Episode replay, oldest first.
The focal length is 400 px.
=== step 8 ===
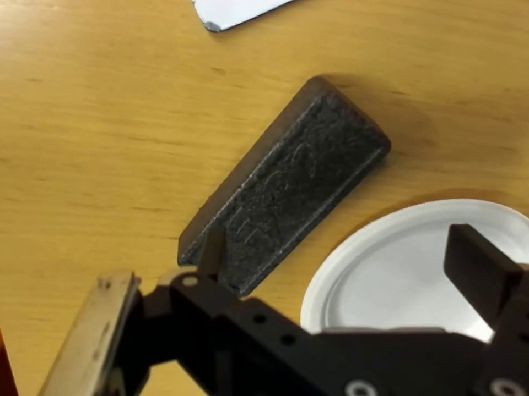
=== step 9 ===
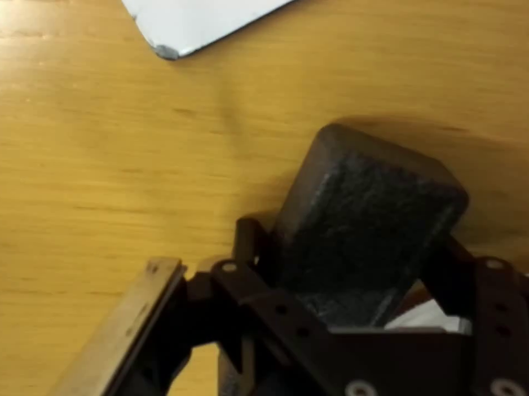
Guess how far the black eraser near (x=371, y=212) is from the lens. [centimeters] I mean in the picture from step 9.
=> 13
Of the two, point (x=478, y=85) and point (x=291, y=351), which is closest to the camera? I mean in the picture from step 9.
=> point (x=291, y=351)
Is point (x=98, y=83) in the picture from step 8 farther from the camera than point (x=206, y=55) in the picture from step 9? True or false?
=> true
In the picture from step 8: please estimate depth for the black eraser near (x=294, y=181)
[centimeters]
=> 21
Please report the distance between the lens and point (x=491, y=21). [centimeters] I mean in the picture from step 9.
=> 13
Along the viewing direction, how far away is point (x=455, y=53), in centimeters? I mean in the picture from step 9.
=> 13
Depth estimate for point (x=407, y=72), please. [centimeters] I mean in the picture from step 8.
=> 21
